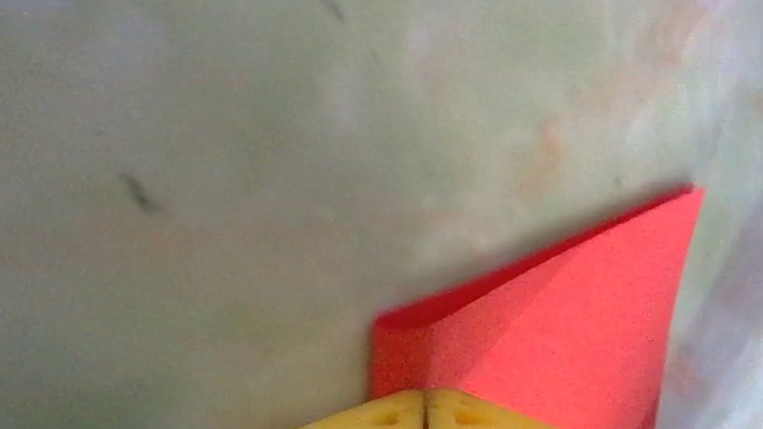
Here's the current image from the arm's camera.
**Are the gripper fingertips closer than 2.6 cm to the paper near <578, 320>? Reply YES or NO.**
NO

